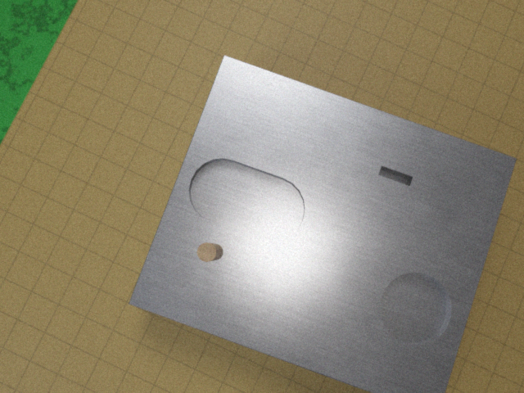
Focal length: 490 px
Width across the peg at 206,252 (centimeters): 1.1
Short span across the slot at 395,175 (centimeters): 0.7
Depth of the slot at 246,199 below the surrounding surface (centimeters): 0.8
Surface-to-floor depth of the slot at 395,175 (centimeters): 1.2
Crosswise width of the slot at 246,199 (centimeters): 4.3
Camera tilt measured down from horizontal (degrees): 84
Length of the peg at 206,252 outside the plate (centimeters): 4.7
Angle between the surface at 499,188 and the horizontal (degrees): 0
